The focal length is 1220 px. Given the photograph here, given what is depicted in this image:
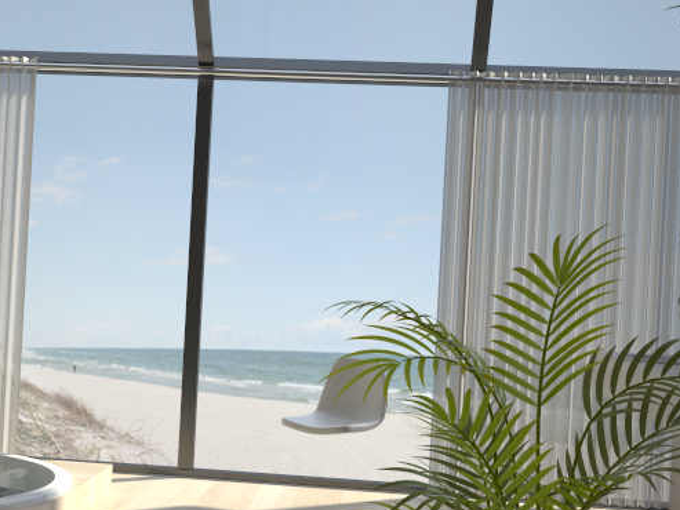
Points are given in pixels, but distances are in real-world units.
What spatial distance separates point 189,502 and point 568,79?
271 cm

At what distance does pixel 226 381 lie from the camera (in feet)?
53.8

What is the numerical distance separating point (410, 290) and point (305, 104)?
2877mm

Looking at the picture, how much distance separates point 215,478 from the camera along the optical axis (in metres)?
6.16

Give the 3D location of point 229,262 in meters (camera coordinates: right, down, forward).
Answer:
(-1.49, 0.10, 16.42)

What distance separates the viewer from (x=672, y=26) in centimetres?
1581

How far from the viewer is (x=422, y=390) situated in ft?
53.6

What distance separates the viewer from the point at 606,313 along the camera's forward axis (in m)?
6.02

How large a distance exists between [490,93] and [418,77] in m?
0.36

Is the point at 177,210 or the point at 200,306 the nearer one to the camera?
the point at 200,306

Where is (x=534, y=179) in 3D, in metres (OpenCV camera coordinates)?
(0.94, -0.36, 6.02)

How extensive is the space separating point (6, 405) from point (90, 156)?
10.3m

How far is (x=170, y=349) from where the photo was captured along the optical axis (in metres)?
16.3

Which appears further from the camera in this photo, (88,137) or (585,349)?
(88,137)

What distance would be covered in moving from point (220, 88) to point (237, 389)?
160 inches

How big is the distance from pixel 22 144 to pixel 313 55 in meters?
10.7

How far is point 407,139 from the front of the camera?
54.0 feet

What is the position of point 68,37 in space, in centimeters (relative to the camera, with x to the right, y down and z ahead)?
(-359, -287, 1595)

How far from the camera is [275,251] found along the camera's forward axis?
54.0 ft

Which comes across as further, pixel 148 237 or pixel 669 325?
pixel 148 237

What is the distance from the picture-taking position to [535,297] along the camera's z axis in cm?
226
